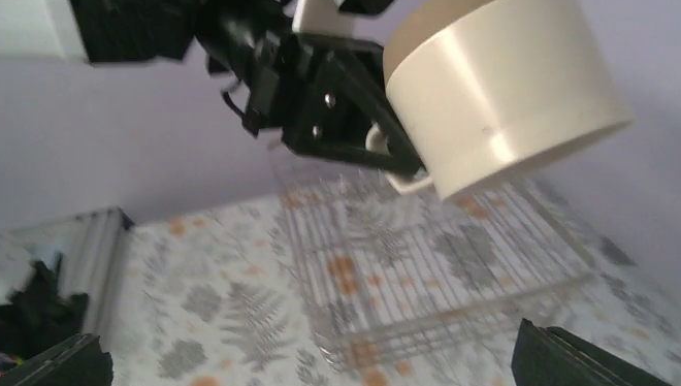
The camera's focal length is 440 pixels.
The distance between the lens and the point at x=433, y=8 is 19 cm.
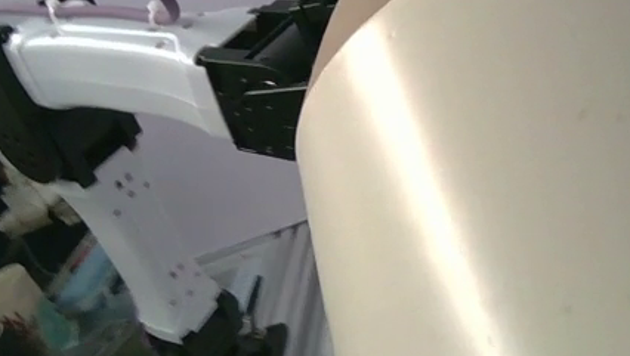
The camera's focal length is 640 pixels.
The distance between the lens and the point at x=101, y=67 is 38 cm.
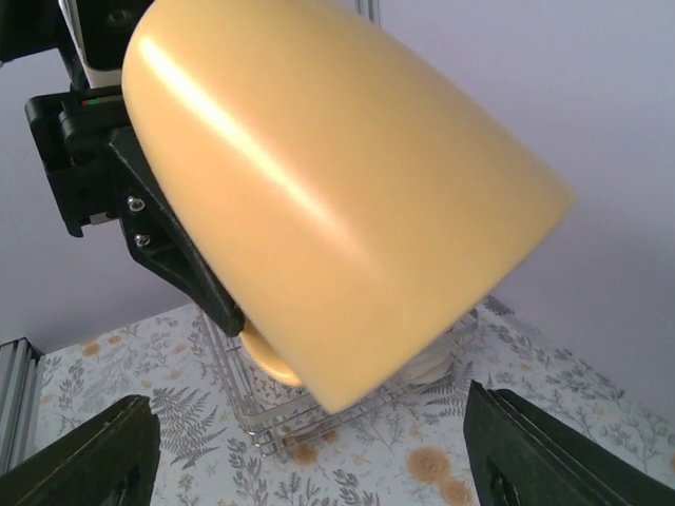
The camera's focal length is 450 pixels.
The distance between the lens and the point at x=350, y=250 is 8 cm.
